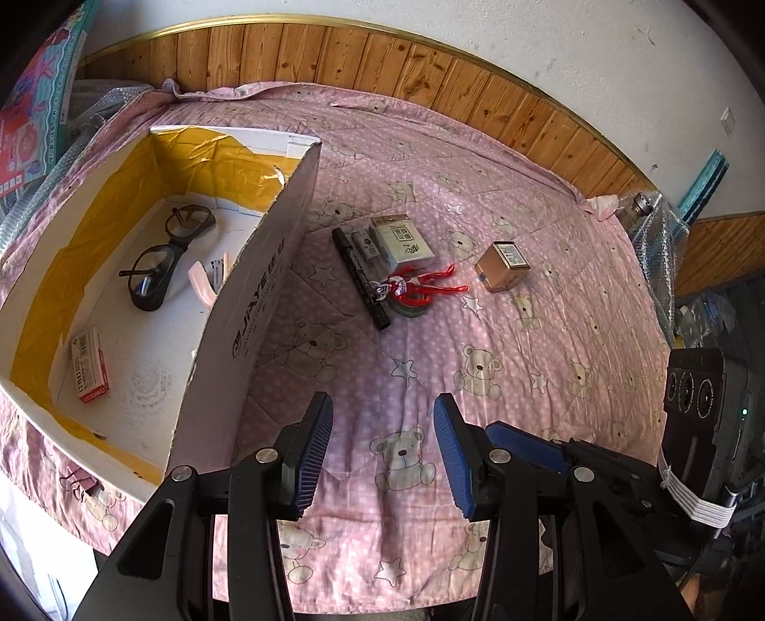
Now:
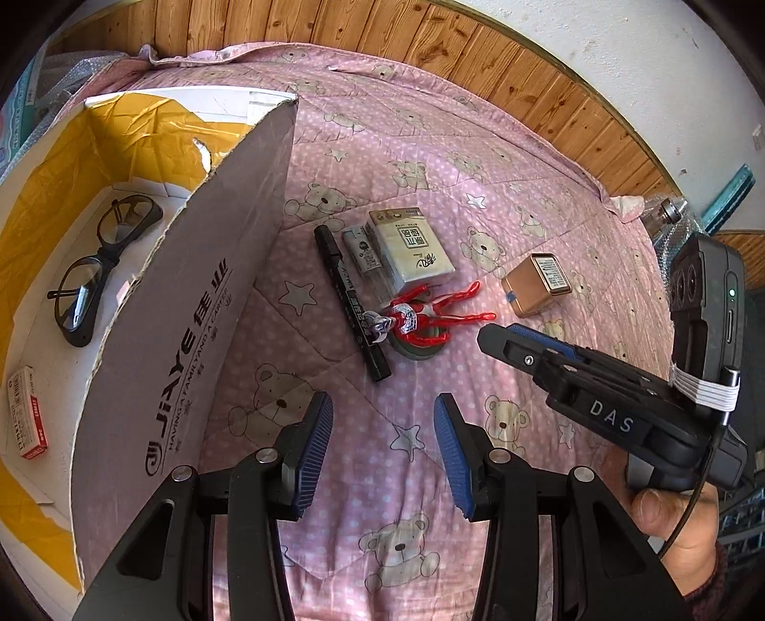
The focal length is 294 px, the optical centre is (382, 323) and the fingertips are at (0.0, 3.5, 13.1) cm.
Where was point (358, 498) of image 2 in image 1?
[368, 410]
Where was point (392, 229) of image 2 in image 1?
[387, 229]
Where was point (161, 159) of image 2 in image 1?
[216, 179]
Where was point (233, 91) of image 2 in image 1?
[277, 134]
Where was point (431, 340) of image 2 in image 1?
[418, 301]
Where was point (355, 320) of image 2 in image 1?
[363, 288]
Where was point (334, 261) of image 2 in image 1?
[347, 251]
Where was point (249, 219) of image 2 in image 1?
[290, 228]
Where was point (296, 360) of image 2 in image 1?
[323, 315]
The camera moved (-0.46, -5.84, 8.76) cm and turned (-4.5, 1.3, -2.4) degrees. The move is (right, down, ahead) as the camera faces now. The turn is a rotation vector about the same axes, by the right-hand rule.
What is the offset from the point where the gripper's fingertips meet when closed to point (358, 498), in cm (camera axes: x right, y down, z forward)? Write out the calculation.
In image 1: (368, 410)
Lens distortion: too large to triangulate
Depth ≈ 16.7 cm
Right of the camera ≈ -1.6 cm
Down from the camera ≈ 11.4 cm
From the fingertips = (right, down, depth) - fingertips = (-1.6, 11.4, 16.7) - (0.0, 3.5, 13.1) = (-1.6, 7.9, 3.6) cm
If I closed now, would that point be between the fingertips? no
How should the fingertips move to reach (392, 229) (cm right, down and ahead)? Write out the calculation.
In image 1: (387, 229)
Lens distortion: too large to triangulate
Depth ≈ 23.6 cm
Right of the camera ≈ 0.9 cm
Down from the camera ≈ -7.9 cm
From the fingertips = (right, down, depth) - fingertips = (0.9, -7.9, 23.6) - (0.0, 3.5, 13.1) = (0.9, -11.4, 10.5) cm
If I closed now, would that point be between the fingertips? no
